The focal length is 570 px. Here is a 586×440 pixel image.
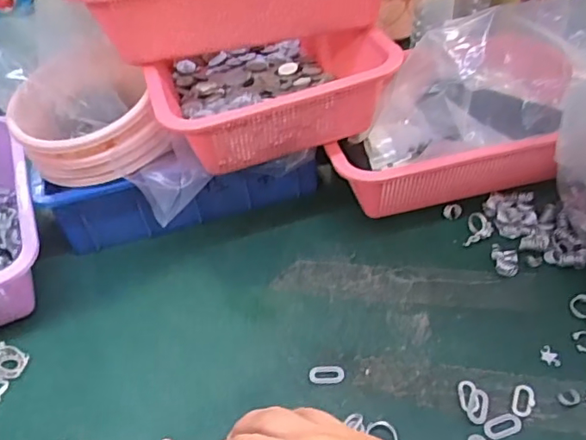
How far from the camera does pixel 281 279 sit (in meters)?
0.536

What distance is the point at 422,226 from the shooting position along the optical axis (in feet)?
1.840

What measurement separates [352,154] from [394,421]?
259 mm

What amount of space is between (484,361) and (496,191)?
0.185 metres

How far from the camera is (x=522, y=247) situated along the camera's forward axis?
0.523 meters

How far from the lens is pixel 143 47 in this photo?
514 mm

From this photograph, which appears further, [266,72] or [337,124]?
[266,72]

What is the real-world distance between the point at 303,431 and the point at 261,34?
0.374 m

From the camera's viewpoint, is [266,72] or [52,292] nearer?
[52,292]

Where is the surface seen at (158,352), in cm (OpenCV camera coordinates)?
(-11.5, 11.3, 49.1)

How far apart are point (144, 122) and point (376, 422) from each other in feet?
1.074

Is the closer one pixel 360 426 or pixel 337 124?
pixel 360 426

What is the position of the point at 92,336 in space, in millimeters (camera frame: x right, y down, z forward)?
(-178, 104, 509)

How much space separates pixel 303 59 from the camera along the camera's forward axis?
660 mm

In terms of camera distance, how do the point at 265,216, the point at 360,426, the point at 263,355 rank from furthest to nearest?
the point at 265,216 → the point at 263,355 → the point at 360,426

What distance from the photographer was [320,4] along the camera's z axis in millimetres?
505

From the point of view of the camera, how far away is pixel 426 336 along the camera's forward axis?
47.3 cm

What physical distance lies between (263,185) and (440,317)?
0.230 meters

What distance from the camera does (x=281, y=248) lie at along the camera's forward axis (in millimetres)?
571

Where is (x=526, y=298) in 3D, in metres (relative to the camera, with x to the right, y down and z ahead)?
(0.196, 0.066, 0.481)

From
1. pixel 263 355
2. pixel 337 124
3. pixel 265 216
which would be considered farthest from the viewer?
pixel 265 216

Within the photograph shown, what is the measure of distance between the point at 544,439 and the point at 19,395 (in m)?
0.406

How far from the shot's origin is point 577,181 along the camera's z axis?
50.1cm
